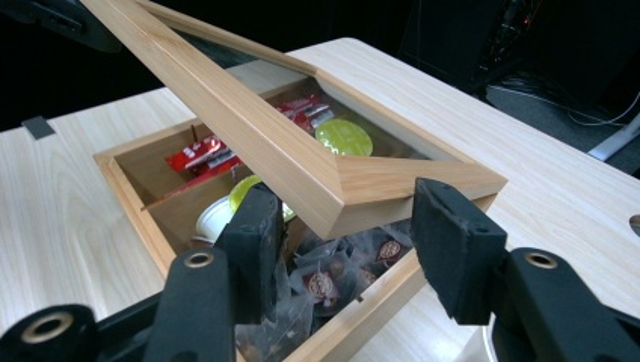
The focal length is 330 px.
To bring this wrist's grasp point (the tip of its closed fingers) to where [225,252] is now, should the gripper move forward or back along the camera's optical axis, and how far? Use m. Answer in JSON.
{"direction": "back", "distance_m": 0.043}

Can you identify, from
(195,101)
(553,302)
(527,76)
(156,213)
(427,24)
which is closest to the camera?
(553,302)

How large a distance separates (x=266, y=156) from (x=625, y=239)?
409 millimetres

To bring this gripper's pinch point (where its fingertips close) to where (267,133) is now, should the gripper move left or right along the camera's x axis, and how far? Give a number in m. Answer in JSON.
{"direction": "left", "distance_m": 0.024}

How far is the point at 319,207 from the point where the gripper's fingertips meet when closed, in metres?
0.03

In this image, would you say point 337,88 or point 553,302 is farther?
point 337,88

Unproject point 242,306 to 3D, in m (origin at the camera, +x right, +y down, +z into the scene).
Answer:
(-0.017, 0.029, 0.074)

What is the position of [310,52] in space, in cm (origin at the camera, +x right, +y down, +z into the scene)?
(-1.7, -23.2, 59.2)

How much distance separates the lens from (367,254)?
24.3 centimetres

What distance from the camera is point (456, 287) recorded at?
0.07m

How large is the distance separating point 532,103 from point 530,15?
463mm

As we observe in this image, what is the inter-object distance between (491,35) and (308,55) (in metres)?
1.32

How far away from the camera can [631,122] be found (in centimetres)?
156.3

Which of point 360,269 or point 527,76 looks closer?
point 360,269

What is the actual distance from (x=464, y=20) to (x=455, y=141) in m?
1.37

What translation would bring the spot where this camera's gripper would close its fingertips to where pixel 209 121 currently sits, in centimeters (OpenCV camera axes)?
(-5.0, -2.9, 1.1)

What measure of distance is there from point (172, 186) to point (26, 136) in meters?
0.22

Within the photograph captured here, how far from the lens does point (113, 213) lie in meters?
0.31

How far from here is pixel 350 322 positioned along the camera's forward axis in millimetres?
178

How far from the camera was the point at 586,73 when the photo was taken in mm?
1490

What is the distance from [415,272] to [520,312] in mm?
156

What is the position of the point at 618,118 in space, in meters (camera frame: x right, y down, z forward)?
(1.475, -0.308, 1.610)

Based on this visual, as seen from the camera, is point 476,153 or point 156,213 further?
point 476,153

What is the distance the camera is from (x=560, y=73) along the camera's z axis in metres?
1.64

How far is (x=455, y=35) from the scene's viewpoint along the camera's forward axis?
1567 millimetres

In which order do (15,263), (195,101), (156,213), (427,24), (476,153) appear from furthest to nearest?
(427,24) > (476,153) > (15,263) > (156,213) > (195,101)

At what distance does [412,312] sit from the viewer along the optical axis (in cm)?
26.2
